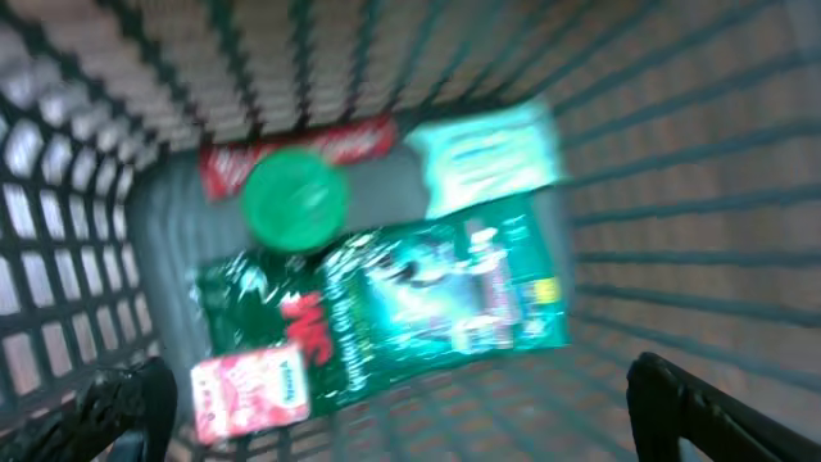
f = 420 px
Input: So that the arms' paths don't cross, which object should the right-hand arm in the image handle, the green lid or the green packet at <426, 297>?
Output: the green packet
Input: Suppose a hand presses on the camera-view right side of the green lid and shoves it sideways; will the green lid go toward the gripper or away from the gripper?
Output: away from the gripper
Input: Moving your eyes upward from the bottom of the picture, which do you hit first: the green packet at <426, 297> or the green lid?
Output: the green packet
